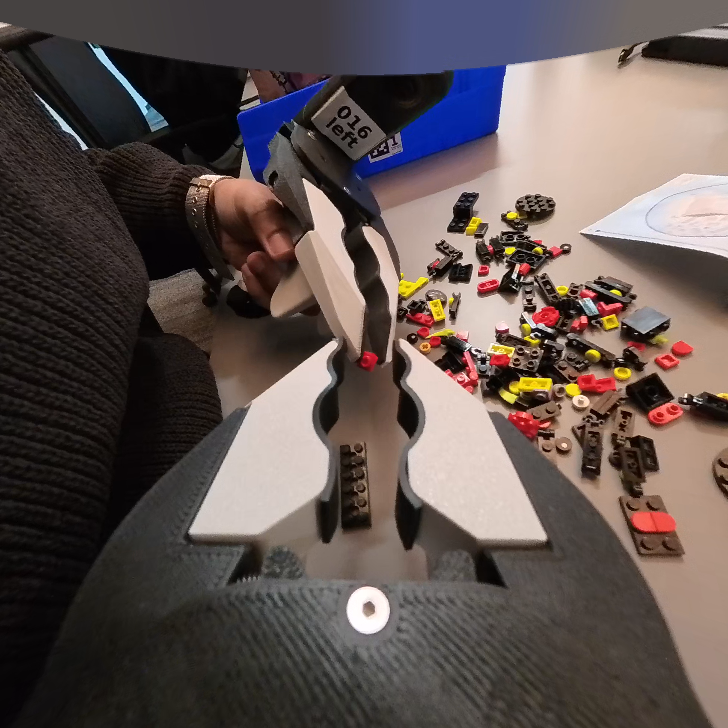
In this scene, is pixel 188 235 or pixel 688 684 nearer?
pixel 688 684

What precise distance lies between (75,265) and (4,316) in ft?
0.147

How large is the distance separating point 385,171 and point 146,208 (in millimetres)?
267

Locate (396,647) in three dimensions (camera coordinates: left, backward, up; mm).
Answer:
(-5, -45, -38)

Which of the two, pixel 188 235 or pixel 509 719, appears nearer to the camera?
pixel 509 719

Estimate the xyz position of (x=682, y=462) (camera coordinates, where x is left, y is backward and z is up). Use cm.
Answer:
(-15.2, -15.9, -4.7)

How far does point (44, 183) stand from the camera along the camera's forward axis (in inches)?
6.59

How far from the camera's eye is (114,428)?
0.144 metres

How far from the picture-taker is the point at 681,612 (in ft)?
0.425

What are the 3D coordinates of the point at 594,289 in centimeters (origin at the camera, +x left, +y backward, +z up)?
(-15.1, -22.3, 4.9)

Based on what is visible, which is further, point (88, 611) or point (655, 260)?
point (655, 260)

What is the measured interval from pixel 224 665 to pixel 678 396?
0.748 ft

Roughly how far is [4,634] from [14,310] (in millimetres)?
99

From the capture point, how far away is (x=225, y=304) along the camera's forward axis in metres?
0.346

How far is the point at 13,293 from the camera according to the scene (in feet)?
0.407

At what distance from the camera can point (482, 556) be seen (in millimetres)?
61

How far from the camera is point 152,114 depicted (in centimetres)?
131.9

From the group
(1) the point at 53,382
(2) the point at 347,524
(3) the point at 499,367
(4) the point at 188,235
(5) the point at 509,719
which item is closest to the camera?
(5) the point at 509,719

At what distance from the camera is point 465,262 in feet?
0.935

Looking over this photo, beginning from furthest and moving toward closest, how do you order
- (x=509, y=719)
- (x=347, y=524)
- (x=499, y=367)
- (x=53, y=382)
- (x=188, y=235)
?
(x=188, y=235) → (x=499, y=367) → (x=347, y=524) → (x=53, y=382) → (x=509, y=719)

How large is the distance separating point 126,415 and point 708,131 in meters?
0.504

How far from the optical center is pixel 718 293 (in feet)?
0.672
